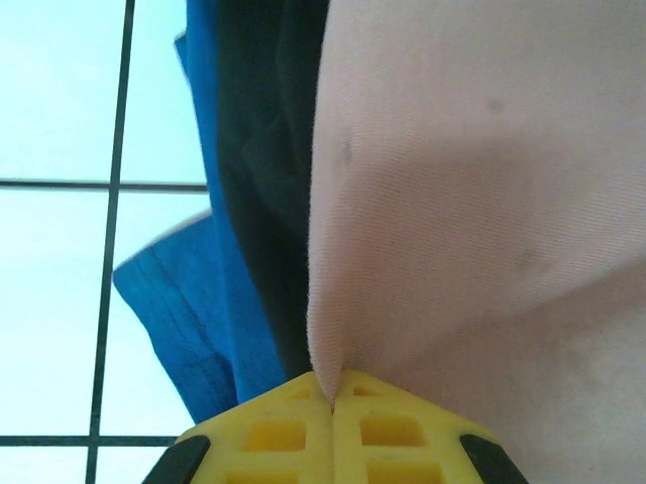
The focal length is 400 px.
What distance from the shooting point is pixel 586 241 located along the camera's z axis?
10.8 centimetres

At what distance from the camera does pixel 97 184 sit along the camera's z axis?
0.536 ft

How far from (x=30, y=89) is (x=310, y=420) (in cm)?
18.4

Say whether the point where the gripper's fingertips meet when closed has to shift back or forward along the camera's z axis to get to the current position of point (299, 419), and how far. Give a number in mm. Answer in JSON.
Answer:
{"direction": "back", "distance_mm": 23}

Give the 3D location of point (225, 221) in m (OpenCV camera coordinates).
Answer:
(-0.035, -0.009, 0.142)

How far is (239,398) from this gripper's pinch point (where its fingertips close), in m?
0.059

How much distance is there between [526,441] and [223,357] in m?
0.105

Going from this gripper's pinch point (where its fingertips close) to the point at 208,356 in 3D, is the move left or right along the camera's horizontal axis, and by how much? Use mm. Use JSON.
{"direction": "left", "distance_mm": 46}

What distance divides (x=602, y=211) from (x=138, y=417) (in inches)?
6.74

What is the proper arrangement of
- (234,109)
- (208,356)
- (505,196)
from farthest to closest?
(208,356) > (234,109) > (505,196)

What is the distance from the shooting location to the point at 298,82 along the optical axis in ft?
0.406

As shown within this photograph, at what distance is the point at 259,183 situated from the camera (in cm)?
12.4

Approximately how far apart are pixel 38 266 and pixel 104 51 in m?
0.095

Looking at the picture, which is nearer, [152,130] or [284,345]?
[284,345]

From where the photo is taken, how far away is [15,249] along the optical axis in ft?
0.521

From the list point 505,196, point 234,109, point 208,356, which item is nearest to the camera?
point 505,196

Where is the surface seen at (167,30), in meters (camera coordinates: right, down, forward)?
(-0.068, -0.094, 0.172)

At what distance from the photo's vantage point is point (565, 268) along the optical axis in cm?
10.9

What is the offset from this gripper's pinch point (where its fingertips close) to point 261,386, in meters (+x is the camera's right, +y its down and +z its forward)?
(-0.023, 0.014, 0.043)

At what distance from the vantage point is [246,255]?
0.410 ft

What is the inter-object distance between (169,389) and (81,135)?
0.364 feet

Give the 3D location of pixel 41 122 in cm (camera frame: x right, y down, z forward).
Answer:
(-11.8, -5.2, 16.6)

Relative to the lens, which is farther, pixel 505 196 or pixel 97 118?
pixel 97 118

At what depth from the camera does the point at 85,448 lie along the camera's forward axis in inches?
5.93

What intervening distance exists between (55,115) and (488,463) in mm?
195

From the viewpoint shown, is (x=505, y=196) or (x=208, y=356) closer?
(x=505, y=196)

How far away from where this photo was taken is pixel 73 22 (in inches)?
6.75
